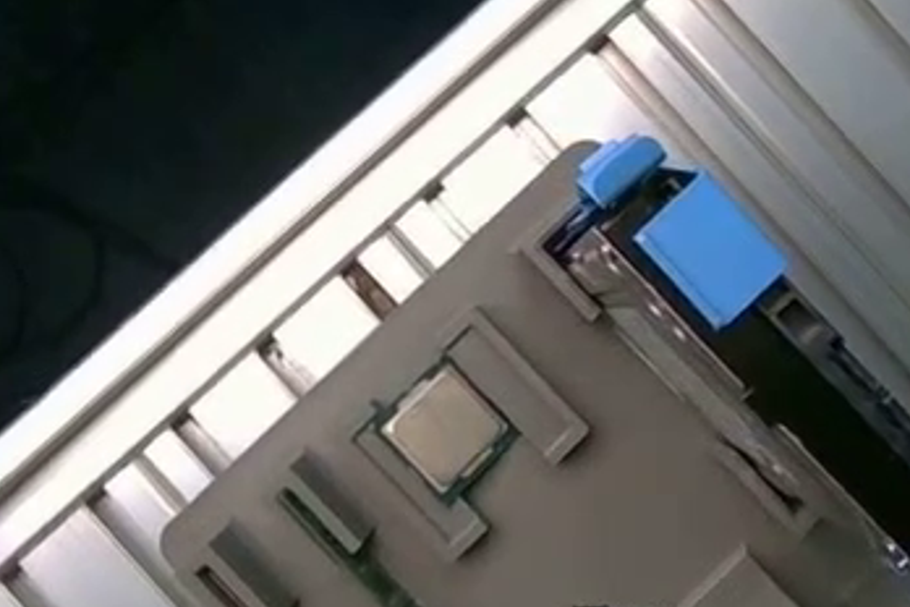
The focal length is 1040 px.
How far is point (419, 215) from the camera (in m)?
0.367
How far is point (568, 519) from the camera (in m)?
0.355
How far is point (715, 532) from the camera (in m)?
0.357
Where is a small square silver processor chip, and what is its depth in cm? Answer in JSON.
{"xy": [443, 427], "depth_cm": 34.7}
